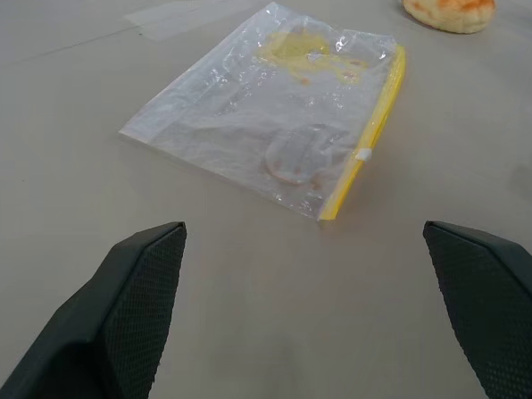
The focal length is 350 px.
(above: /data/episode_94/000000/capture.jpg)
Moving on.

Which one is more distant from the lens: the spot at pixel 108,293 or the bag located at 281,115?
I'd go with the bag located at 281,115.
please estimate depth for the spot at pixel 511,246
Depth: 74 millimetres.
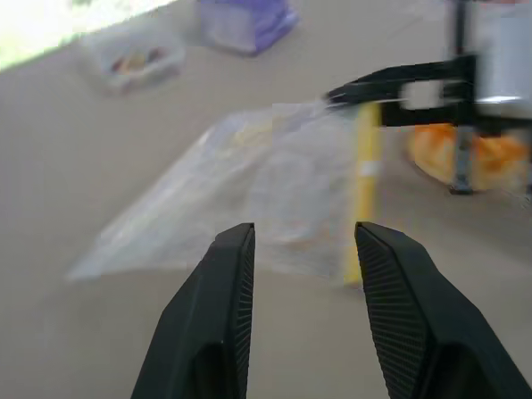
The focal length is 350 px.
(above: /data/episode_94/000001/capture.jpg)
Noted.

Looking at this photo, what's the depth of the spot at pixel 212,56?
Maybe 458 millimetres.
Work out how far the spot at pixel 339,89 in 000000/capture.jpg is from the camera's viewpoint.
Roughly 262 millimetres from the viewpoint.
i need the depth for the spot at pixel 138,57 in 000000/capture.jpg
Approximately 261 millimetres.
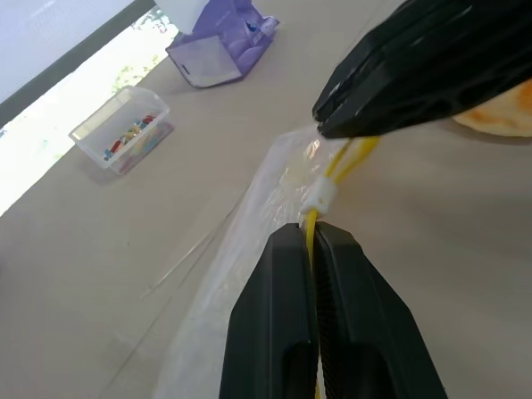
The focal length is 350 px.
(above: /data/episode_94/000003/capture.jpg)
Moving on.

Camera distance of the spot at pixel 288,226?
The depth is 91 millimetres.
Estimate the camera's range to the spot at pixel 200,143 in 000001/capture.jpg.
339 millimetres from the camera.
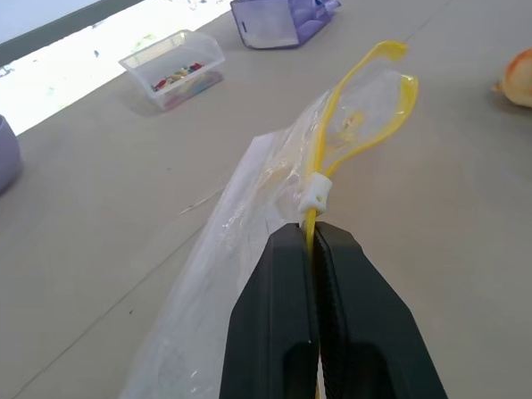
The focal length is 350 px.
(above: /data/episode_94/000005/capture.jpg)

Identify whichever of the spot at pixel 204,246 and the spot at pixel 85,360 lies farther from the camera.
That would be the spot at pixel 204,246.
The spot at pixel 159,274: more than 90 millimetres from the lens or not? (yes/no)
yes
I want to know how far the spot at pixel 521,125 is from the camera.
Maybe 224 millimetres.
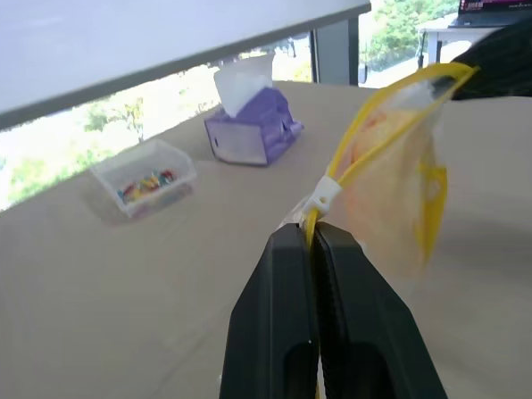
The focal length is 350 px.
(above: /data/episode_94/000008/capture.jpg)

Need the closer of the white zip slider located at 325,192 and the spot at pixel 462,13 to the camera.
The white zip slider located at 325,192 is closer to the camera.
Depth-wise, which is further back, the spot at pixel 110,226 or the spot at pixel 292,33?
That would be the spot at pixel 292,33.
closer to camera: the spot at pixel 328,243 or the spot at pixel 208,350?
Should be the spot at pixel 328,243.
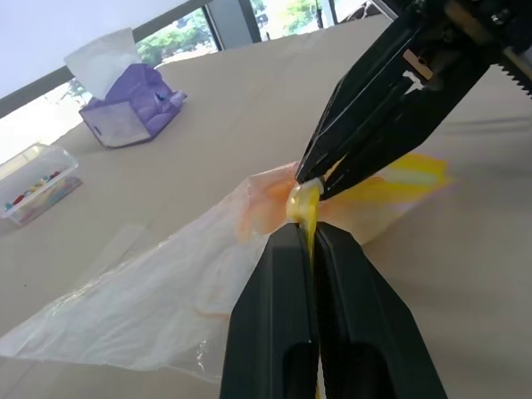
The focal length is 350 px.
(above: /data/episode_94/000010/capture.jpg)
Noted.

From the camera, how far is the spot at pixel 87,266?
Estimated at 285 millimetres.
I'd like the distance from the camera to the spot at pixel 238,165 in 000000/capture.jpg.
Looks like 201 millimetres.
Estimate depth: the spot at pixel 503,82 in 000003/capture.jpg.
Approximately 84 millimetres.
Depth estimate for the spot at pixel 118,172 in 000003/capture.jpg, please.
Around 387 millimetres.
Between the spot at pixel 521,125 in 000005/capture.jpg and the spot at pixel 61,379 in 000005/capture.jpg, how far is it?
They're about 312 millimetres apart.
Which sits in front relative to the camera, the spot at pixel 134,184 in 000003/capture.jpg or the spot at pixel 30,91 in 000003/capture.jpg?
Should be the spot at pixel 134,184 in 000003/capture.jpg.
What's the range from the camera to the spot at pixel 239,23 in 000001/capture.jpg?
I'd say 428 millimetres.
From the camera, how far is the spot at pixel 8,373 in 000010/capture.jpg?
It's 219 millimetres away.
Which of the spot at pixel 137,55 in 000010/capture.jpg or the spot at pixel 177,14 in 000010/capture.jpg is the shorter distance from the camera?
The spot at pixel 137,55 in 000010/capture.jpg, by the look of it.
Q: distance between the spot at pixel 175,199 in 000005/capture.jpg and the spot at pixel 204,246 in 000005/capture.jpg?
That's roughly 62 millimetres.
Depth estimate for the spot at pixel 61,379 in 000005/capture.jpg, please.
It's 184 millimetres away.
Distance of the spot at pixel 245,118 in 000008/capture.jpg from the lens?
Somewhere near 432 millimetres.
